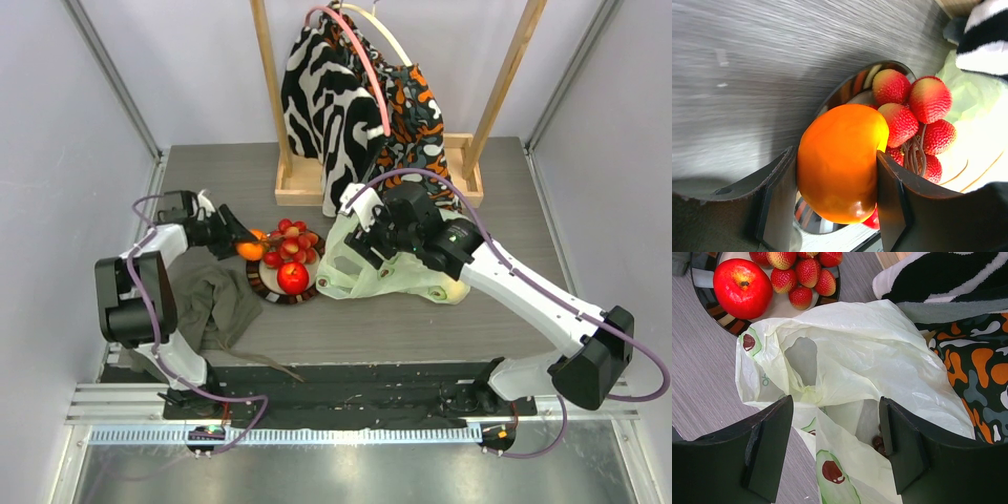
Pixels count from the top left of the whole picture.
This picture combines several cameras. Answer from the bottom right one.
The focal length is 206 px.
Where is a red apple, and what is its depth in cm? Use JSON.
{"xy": [742, 288], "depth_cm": 26.6}
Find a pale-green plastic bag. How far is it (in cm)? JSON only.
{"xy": [871, 352], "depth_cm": 27.7}
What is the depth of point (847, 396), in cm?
27.9
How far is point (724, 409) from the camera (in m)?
0.327
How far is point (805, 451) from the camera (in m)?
0.359
